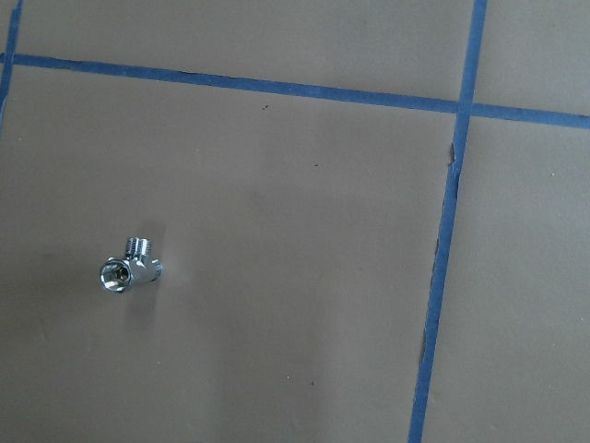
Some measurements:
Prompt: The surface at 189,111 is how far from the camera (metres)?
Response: 0.366

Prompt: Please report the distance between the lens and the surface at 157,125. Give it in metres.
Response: 0.368

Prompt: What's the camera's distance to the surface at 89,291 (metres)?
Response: 0.372

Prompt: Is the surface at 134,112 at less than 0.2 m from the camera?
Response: no

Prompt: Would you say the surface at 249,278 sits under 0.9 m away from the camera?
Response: yes

